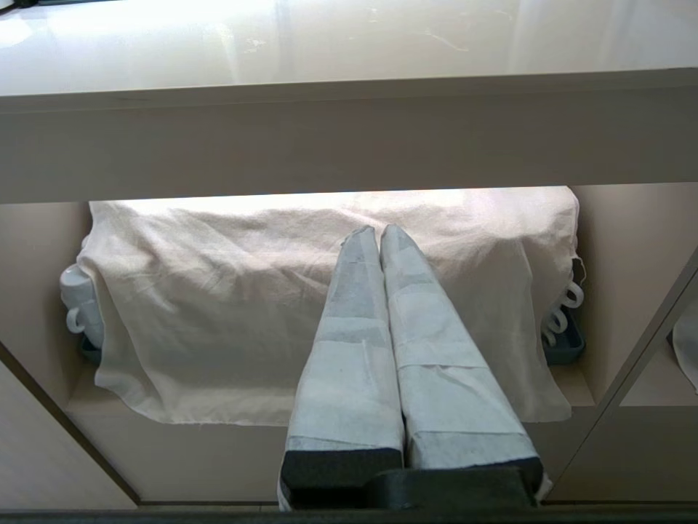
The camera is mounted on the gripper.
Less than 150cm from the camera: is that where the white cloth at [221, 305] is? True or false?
True
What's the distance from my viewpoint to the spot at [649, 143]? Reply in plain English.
41.0cm or so.
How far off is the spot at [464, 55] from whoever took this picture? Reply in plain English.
The depth is 39.2cm.
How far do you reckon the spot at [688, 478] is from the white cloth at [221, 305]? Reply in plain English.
It comes to 91.9cm.
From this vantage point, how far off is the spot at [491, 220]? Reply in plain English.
That's 68.5cm.
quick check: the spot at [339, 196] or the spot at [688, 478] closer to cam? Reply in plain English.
The spot at [339, 196] is closer to the camera.
